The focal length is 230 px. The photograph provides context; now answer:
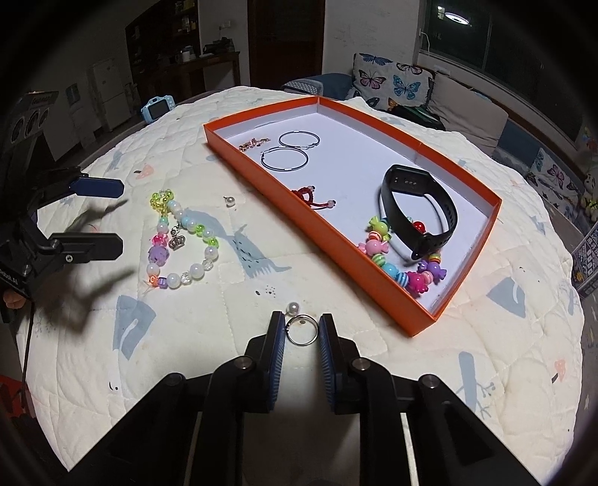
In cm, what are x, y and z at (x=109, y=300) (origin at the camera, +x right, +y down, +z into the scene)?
(-14.1, 3.1, 12.4)

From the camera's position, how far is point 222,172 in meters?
0.211

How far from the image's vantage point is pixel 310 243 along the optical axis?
0.161 m

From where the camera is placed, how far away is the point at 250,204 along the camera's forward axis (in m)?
0.184

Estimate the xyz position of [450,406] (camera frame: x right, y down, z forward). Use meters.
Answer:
(0.049, 0.048, 0.051)

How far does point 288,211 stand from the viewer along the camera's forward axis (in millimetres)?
165

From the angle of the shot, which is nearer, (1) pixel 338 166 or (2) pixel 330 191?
(2) pixel 330 191

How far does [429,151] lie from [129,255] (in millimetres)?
319

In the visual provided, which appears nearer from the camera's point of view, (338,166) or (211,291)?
(211,291)

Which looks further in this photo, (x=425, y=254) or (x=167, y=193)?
(x=167, y=193)

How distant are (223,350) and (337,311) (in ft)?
0.225

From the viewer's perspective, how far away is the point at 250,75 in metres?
1.906

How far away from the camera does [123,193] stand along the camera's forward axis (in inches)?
7.82

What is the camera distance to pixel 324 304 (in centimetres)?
13.4

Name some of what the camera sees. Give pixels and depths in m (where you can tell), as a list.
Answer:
- black fitness band (418, 209)
- orange tray (463, 186): 0.200 m
- silver pearl ring (302, 329)
- crown charm (179, 239): 0.156 m
- pearl stud (230, 201): 0.186 m
- candy-bead bracelet (403, 267)

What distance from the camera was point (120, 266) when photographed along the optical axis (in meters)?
0.141

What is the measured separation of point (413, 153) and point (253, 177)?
193 millimetres

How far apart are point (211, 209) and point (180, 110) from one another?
39.8cm
